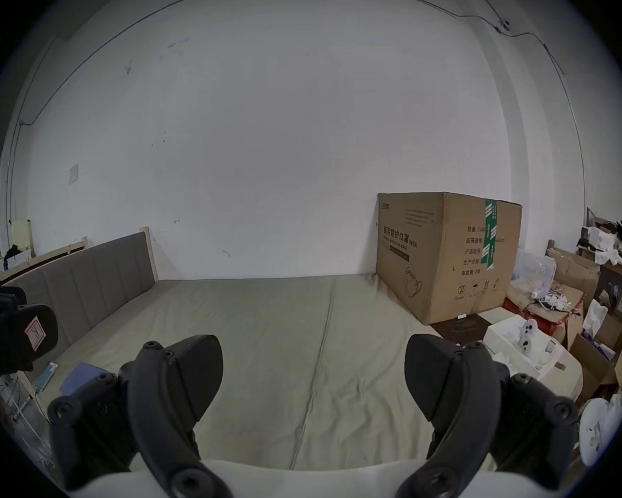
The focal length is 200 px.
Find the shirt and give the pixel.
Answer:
(80, 376)

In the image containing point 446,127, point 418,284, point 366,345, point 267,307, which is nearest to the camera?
point 366,345

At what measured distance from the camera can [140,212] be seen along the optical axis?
1.04 meters

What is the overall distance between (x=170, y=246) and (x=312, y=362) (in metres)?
1.16

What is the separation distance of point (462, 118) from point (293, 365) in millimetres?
1779

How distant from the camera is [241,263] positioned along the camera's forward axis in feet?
3.86

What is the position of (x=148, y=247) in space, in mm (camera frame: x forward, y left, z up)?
(1060, 1101, 14)

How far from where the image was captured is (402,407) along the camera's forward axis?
0.34 metres

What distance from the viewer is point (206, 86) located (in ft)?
2.89

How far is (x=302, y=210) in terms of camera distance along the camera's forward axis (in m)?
1.13

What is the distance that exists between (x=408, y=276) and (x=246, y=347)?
27.87 inches

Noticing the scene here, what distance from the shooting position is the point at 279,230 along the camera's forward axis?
114.7 cm

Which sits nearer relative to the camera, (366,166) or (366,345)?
(366,345)

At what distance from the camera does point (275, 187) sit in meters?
1.09

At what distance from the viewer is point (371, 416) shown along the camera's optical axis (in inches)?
13.09

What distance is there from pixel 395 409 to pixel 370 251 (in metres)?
0.96

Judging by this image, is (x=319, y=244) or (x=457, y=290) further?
(x=319, y=244)

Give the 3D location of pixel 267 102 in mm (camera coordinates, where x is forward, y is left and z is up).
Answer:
(952, 254, 856)
